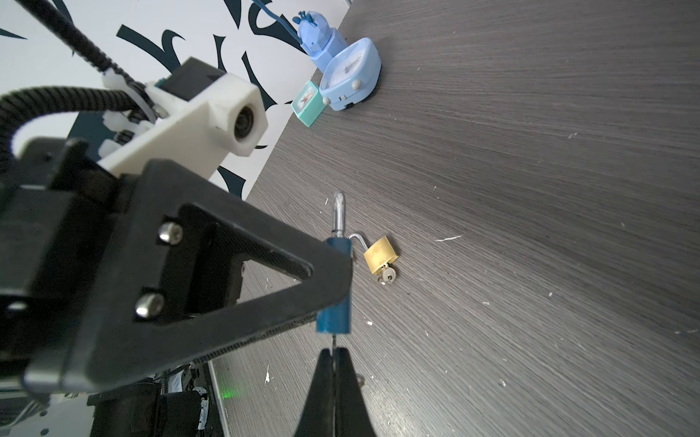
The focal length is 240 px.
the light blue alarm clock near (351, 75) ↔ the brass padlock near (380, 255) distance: 25.1 centimeters
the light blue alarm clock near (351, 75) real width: 10.0 centimeters
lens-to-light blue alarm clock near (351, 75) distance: 35.5 centimeters
